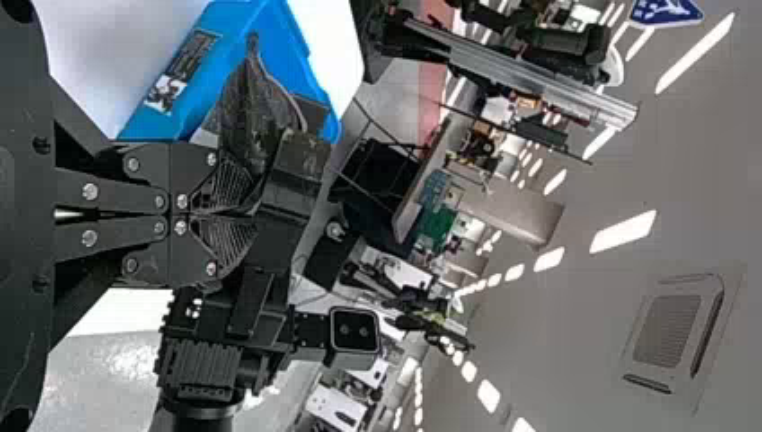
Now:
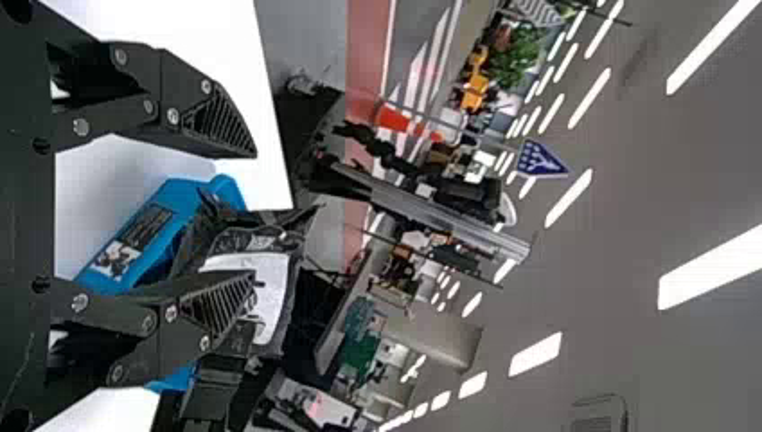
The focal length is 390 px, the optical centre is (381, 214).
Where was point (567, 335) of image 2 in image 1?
[660, 215]
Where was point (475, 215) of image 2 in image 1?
[572, 73]
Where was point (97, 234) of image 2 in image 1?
[144, 68]
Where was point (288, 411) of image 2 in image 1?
[370, 273]
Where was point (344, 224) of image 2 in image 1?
[420, 96]
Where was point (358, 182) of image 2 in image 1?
[435, 41]
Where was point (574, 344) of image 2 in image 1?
[666, 224]
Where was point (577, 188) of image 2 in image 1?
[709, 40]
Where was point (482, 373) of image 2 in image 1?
[560, 249]
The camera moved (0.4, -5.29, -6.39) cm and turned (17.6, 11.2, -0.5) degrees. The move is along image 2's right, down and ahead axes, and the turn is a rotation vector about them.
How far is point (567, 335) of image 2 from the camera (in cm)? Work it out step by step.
Match in image 1: (660, 215)
Lens distortion: small
With the camera's turn undone = (660, 215) rotated by (-17.6, -11.2, 0.5) degrees = (567, 334)
Parallax in y = 334 - 335 = -1 px, too small to triangulate
Estimated depth ≈ 397.1 cm
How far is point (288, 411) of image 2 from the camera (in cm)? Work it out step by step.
Match in image 1: (370, 273)
Lens distortion: small
With the camera's turn undone = (370, 273) rotated by (-17.6, -11.2, 0.5) degrees = (285, 409)
Parallax in x = 285 - 288 = -3 px, too small to triangulate
Estimated depth ≈ 312.0 cm
